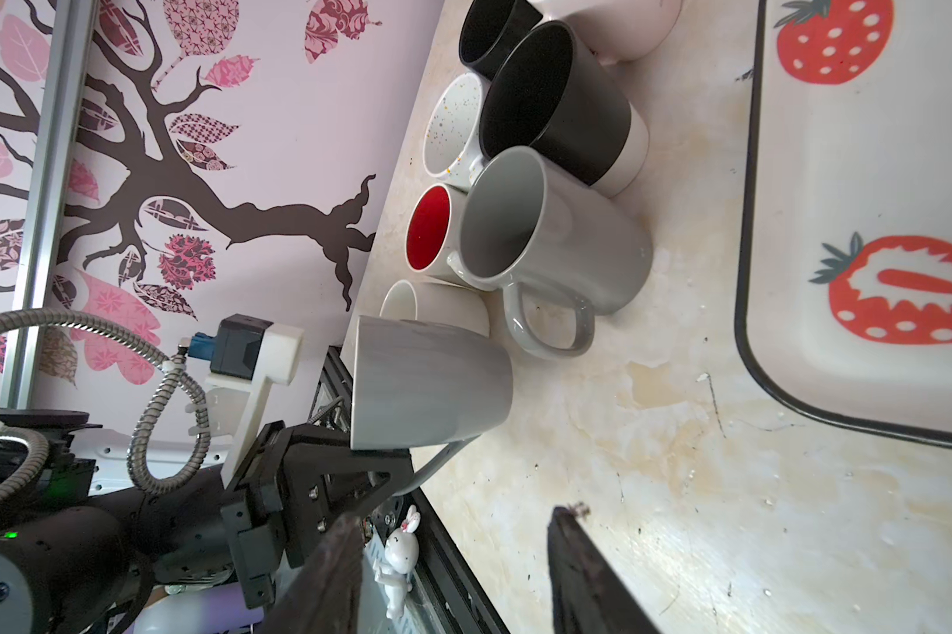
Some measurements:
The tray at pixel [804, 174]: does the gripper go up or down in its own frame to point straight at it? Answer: up
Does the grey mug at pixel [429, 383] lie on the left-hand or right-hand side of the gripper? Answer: left
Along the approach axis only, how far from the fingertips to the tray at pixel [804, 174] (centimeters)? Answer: 15 centimeters
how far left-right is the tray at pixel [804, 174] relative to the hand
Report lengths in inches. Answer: right by 8 inches
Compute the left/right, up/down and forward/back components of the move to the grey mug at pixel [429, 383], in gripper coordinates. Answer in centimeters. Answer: left by 1 centimeter, then down by 6 centimeters, then forward by 13 centimeters
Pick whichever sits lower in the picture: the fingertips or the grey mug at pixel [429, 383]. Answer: the fingertips
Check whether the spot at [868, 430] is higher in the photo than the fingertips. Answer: yes
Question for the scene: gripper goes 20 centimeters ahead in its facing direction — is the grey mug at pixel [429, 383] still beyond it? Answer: no
